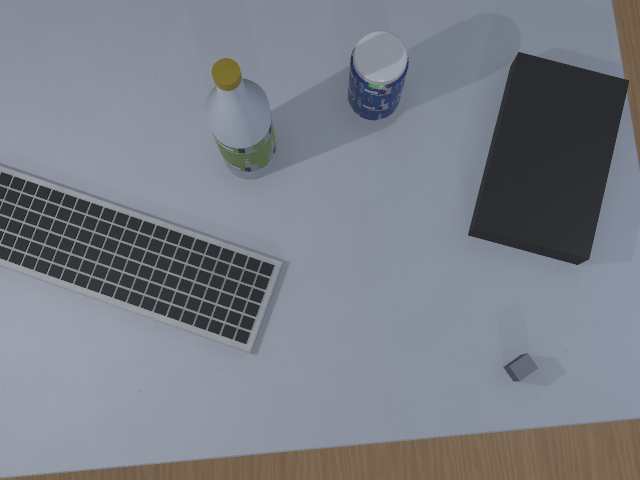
> Looking at this photo, what's the depth of the block seen at (520, 367)? Reply in plain English.
Estimated at 1084 mm.
> If I'm looking through this camera, how far away is the jar seen at (377, 74)? Reply in plain English.
Close to 1040 mm.
> Could you check which is nearer to the camera, the bottle seen at (241, 122) or the box seen at (549, 159)? Reply in plain English.
the bottle
